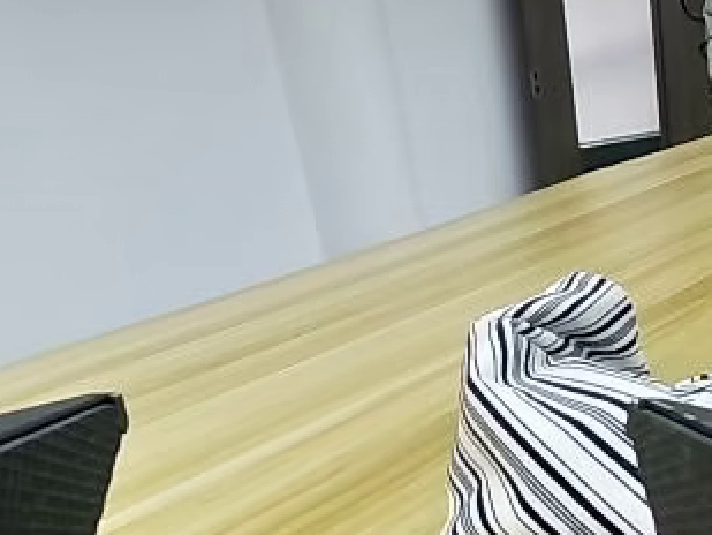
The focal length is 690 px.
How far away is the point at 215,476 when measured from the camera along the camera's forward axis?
1.257 ft

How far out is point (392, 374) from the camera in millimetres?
485

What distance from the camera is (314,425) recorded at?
0.427 m

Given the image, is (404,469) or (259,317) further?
(259,317)

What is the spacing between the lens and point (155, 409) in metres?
0.529

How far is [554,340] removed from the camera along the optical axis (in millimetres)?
281

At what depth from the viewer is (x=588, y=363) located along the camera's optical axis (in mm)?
282

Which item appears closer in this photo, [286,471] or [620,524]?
[620,524]

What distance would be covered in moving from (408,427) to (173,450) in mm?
153

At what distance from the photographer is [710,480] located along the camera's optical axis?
0.072 meters

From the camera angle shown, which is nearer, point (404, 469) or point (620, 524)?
point (620, 524)

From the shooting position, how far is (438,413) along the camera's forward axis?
0.401m

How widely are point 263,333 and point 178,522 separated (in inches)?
14.32

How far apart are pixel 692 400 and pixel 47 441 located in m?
0.234

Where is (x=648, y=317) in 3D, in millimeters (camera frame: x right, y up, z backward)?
(210, -35, -490)

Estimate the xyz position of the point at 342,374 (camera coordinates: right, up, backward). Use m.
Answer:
(-0.010, -0.079, -0.510)

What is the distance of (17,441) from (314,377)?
455 millimetres

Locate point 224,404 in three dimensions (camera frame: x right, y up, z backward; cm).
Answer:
(-9.5, -9.9, -50.0)

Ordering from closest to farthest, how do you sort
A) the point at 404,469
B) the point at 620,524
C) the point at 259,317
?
1. the point at 620,524
2. the point at 404,469
3. the point at 259,317

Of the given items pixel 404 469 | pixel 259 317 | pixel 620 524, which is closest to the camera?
pixel 620 524

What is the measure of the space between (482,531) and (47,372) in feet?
1.946

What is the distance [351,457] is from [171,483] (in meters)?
0.104

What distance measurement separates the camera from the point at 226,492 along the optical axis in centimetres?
36.0
